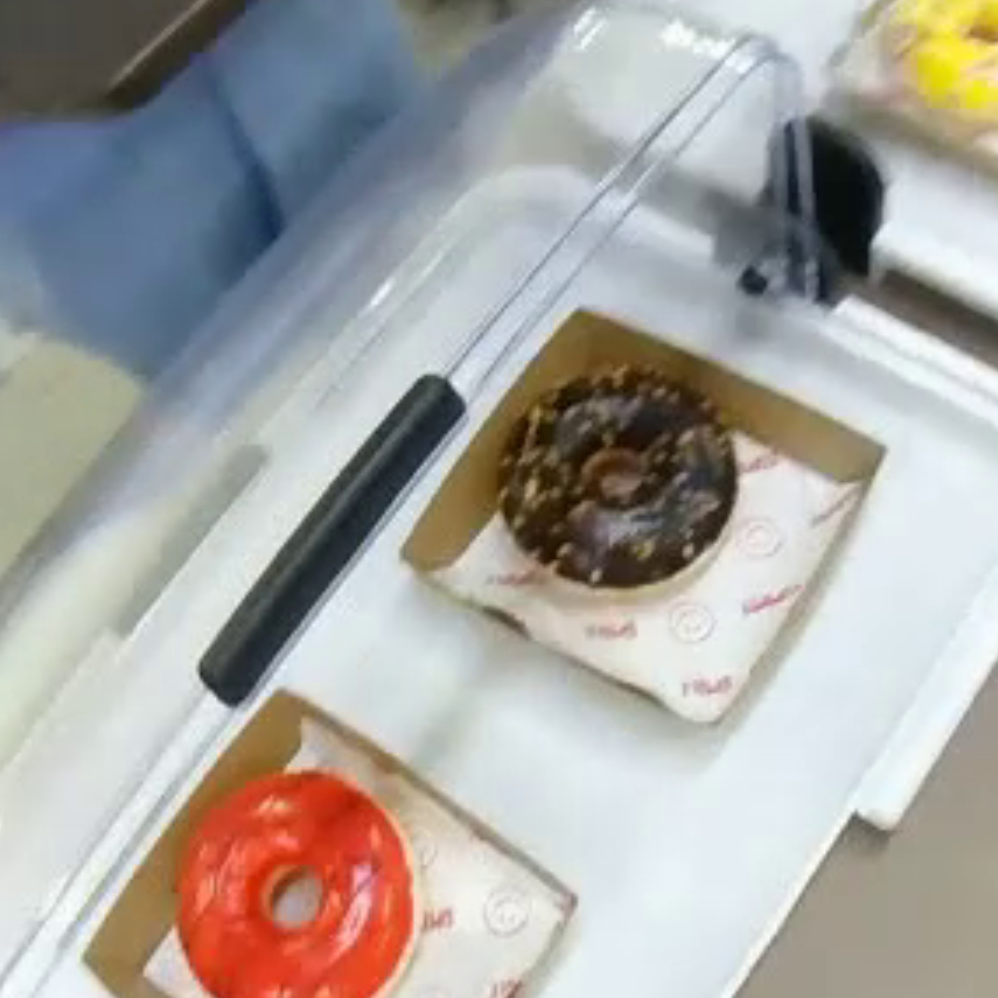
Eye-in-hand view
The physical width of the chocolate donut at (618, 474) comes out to 3.5in.
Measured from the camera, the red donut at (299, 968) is 16.6in away.
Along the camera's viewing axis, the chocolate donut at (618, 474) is 19.1in out.
